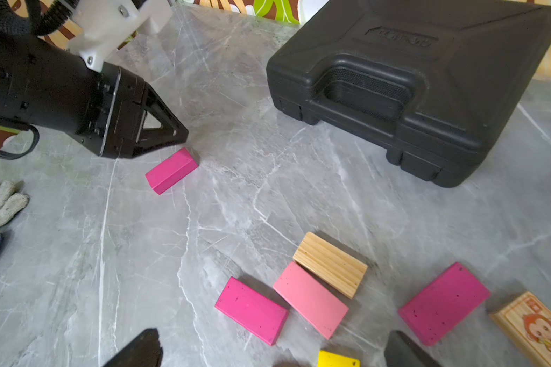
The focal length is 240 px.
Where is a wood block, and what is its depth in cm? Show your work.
Position in the image: (341, 270)
Opposite edges: (299, 246), (359, 282)
Apparent span = √((359 − 299)² + (282 − 246)²) = 70 px
Physical span ≈ 5.9 cm
Depth = focal length × physical span ÷ apparent span = 240 × 5.9 ÷ 70 = 20.2 cm
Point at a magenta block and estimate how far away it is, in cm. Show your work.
Position in the image: (178, 165)
Opposite edges: (150, 185), (191, 156)
Apparent span = √((191 − 150)² + (185 − 156)²) = 50 px
Physical span ≈ 5.9 cm
Depth = focal length × physical span ÷ apparent span = 240 × 5.9 ÷ 50 = 28.3 cm
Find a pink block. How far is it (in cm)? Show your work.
Position in the image: (449, 299)
Opposite edges: (412, 330), (475, 277)
Apparent span = √((475 − 412)² + (330 − 277)²) = 82 px
Physical span ≈ 6.2 cm
Depth = focal length × physical span ÷ apparent span = 240 × 6.2 ÷ 82 = 18.1 cm
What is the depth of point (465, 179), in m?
0.213
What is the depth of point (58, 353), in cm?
23.5
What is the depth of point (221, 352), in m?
0.209
